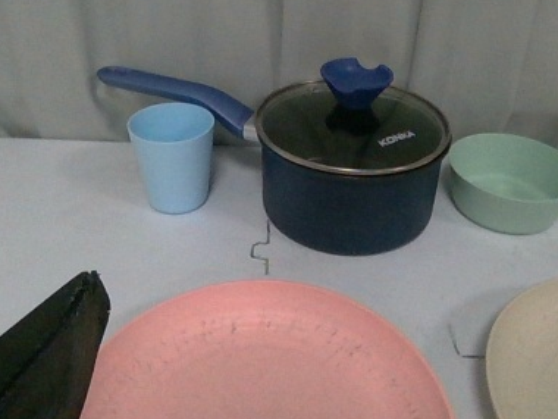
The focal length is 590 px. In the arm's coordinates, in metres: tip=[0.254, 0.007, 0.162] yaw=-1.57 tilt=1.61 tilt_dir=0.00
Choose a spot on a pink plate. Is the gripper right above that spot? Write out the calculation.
Pink plate: pixel (265, 396)
Where the gripper would land: below the picture
Gap right in the picture ≈ -0.007 m
Gap up in the picture ≈ 0.180 m
Picture right, in the arm's axes = (cos(yaw), sin(yaw)) = (cos(-1.57), sin(-1.57)) = (0.001, -1.000)
Picture up, in the arm's axes = (-sin(yaw), cos(yaw)) = (1.000, 0.001)
Move = gap right * picture right + gap up * picture up = -0.007 * (0.001, -1.000) + 0.180 * (1.000, 0.001) = (0.180, 0.007) m
Target = tip + move = (0.254, 0.007) + (0.180, 0.007) = (0.434, 0.014) m
Length of the move = sqrt(0.180^2 + 0.007^2) = 0.180 m
Lined up (within 0.02 m)? 0.180 >= 0.02, so no
